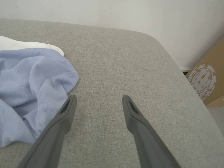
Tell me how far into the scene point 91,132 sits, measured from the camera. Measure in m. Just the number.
0.168
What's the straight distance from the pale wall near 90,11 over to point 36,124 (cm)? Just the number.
51.7
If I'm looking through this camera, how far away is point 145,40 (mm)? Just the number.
411
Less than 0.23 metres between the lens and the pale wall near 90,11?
no
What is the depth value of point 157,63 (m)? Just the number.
0.327
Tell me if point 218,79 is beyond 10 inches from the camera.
yes
